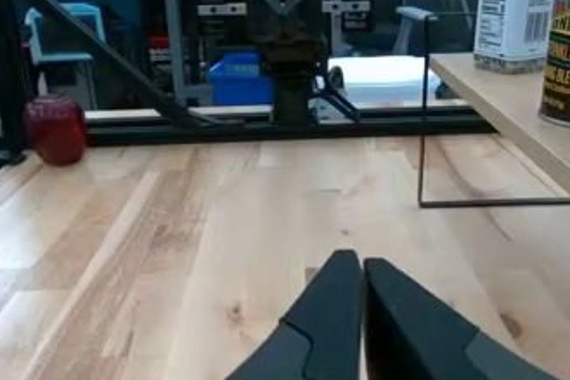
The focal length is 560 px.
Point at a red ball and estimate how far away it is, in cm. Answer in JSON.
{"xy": [54, 118], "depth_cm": 66.2}
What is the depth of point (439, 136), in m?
0.757
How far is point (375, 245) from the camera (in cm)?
48.2
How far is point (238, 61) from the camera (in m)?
2.392
